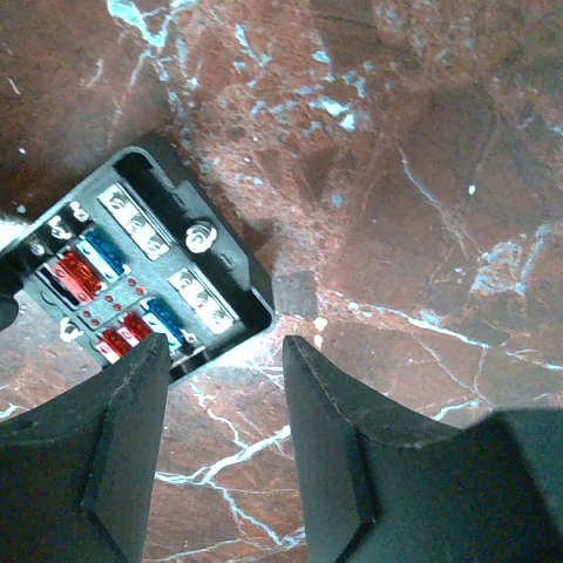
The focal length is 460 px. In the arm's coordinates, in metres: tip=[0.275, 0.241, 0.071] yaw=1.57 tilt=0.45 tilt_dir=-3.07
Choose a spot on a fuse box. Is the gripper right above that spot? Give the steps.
Fuse box: pixel (133, 258)
Going straight down, the gripper lands at: (217, 296)
Error right in the picture ~ -0.032 m
Error up in the picture ~ 0.015 m
Picture right, in the arm's axes = (cos(yaw), sin(yaw)) = (cos(1.57), sin(1.57)) = (0.001, 1.000)
Picture up, in the arm's axes = (-sin(yaw), cos(yaw)) = (-1.000, 0.001)
Move = error right * picture right + error up * picture up = -0.032 * (0.001, 1.000) + 0.015 * (-1.000, 0.001) = (-0.015, -0.032) m
New position = tip + move = (0.275, 0.241) + (-0.015, -0.032) = (0.260, 0.209) m
Distance to move = sqrt((-0.015)**2 + (-0.032)**2) = 0.035 m
Lined up (within 0.02 m)? 0.035 >= 0.02, so no
